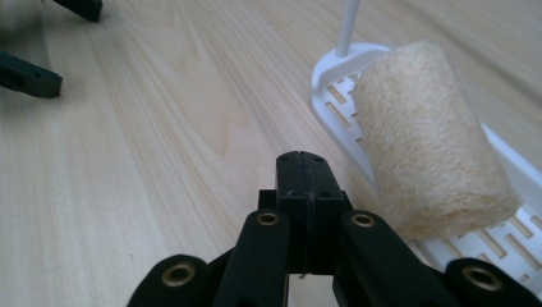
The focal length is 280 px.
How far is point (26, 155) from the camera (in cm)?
17.4
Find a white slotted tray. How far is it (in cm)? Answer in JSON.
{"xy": [505, 244], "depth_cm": 13.0}
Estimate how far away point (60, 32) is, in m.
0.233
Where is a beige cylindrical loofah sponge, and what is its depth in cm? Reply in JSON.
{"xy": [449, 196], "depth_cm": 9.6}
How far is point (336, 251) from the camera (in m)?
0.074
